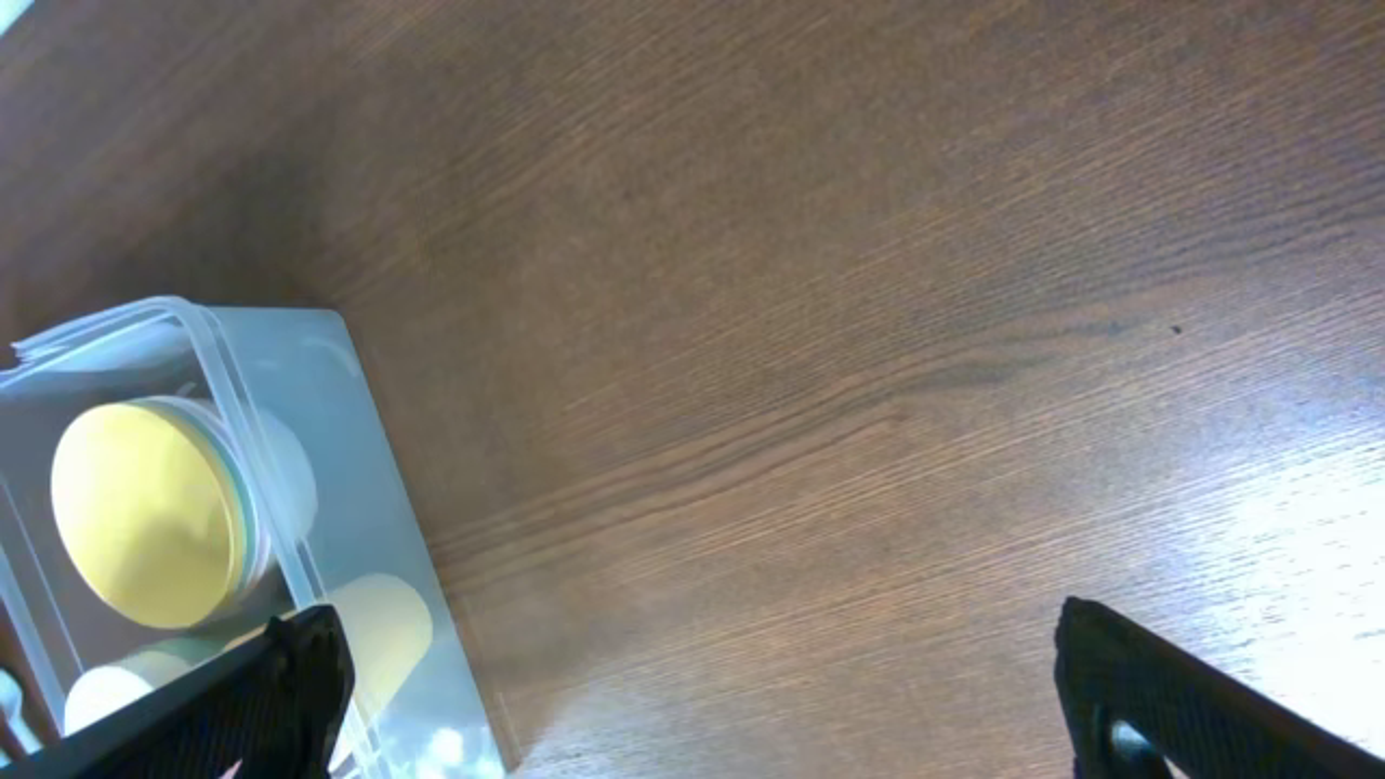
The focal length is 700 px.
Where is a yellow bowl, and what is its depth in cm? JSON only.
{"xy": [146, 505], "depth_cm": 35.7}
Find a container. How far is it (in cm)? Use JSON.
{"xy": [256, 366], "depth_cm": 31.2}
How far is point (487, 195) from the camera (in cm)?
34.9
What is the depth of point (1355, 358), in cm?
26.1
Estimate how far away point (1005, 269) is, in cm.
29.0
